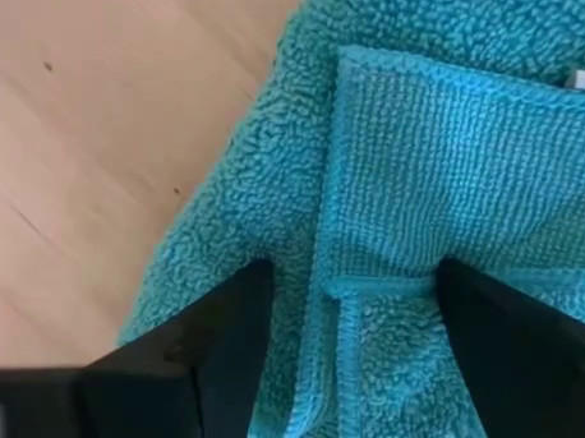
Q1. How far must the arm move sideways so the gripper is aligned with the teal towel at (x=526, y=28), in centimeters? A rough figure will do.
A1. right 3

